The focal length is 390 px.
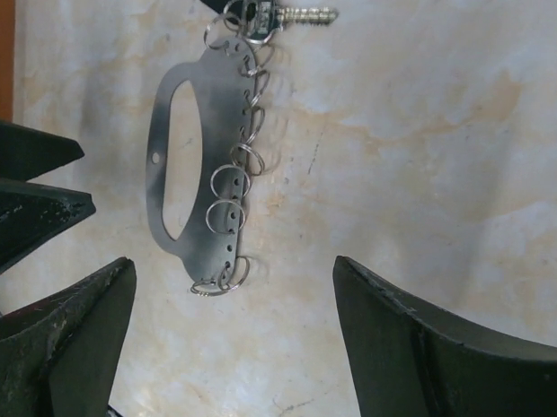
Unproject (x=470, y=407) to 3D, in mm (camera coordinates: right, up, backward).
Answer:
(31, -32, -64)

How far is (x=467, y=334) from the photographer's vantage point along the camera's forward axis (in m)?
0.082

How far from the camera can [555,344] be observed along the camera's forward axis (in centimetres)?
16.1

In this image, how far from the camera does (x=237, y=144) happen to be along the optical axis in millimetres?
226

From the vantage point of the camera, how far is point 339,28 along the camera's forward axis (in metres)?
0.191

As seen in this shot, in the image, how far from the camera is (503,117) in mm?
163

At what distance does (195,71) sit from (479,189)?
0.169 meters

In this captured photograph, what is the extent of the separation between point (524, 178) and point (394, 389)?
0.365 feet

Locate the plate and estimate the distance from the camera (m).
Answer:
(198, 250), 0.247 m

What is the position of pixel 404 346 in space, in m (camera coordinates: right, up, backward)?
(0.028, -0.031, -0.088)

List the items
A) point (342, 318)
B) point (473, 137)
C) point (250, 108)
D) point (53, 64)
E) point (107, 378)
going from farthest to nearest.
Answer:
1. point (53, 64)
2. point (250, 108)
3. point (473, 137)
4. point (342, 318)
5. point (107, 378)

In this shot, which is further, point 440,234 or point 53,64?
point 53,64

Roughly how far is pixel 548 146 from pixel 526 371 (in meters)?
0.134

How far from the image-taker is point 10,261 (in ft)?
0.611

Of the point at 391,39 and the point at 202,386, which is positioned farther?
the point at 202,386

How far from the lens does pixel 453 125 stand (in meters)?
0.171

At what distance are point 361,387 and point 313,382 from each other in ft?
0.347

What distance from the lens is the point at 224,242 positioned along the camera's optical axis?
0.237m
